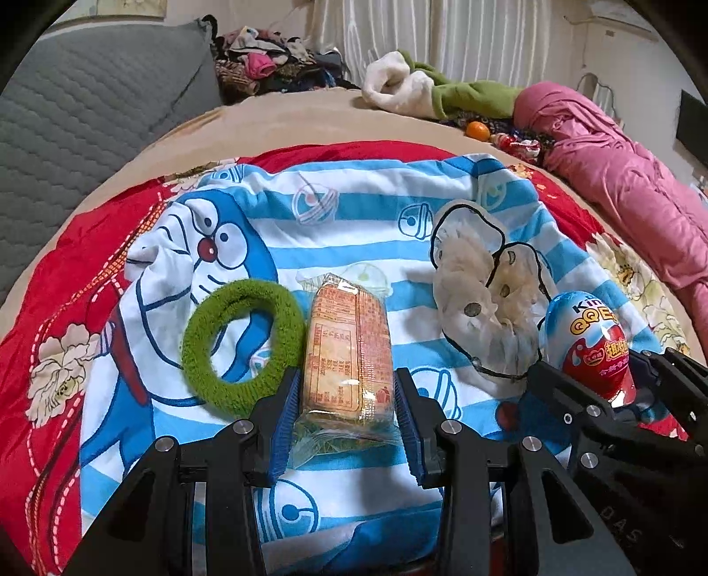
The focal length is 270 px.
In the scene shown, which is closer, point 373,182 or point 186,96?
point 373,182

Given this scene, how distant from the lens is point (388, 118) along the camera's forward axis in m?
0.60

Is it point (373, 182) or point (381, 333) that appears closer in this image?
point (381, 333)

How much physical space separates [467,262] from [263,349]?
0.409 ft

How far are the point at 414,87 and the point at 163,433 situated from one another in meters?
0.92

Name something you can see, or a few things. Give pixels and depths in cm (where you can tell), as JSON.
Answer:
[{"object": "crumpled clear bag", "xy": [487, 319]}, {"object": "striped cartoon towel", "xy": [336, 231], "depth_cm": 20.7}, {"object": "wrapped snack bar", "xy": [348, 355], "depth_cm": 11.1}, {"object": "green hair ring", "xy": [241, 346]}]

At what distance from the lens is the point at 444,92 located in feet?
1.84

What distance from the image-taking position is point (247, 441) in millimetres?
70

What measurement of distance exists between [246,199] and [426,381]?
0.578 ft

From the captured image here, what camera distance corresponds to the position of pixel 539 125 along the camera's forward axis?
0.44 m

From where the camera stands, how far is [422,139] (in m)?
0.46

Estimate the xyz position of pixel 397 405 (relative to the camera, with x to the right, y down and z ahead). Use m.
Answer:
(0.019, 0.040, 0.103)

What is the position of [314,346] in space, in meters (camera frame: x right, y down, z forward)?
(-0.015, 0.018, 0.113)

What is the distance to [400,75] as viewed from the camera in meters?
0.65

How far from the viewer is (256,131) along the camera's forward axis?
480 millimetres

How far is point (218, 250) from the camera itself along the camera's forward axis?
0.18 metres

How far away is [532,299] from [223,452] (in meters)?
0.16

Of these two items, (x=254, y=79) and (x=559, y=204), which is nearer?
(x=559, y=204)
